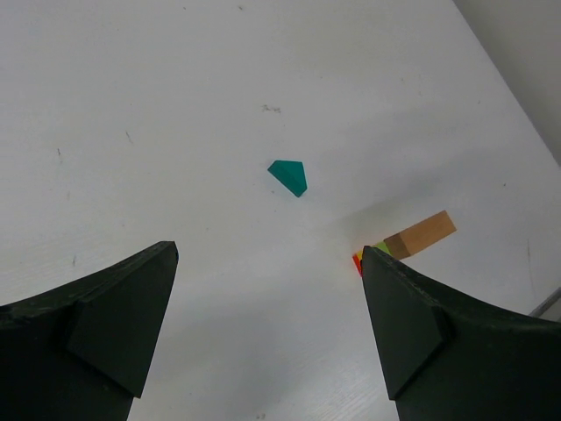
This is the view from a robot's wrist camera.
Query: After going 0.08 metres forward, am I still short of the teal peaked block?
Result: Yes.
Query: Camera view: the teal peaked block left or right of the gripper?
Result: Right.
